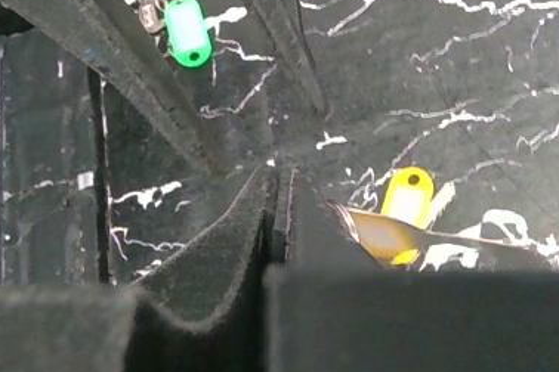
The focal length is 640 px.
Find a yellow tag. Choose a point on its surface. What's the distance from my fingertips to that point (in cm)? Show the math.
Where the fingertips would meet: at (280, 178), depth ≈ 14.9 cm
Yellow tag: at (411, 188), depth ≈ 31.9 cm
Ahead = object depth - fingertip depth = 31.9 - 14.9 = 17.0 cm
Right of the fingertips ≈ 5.6 cm
Down from the fingertips ≈ 2.5 cm
Straight-line distance = sqrt(ahead^2 + right^2 + down^2) = sqrt(17.0^2 + 5.6^2 + 2.5^2) = 18.1 cm
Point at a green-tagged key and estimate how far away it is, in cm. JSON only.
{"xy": [185, 18], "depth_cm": 38.5}
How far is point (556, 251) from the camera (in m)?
0.293
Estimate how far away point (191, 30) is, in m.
0.381
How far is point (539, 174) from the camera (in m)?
0.307
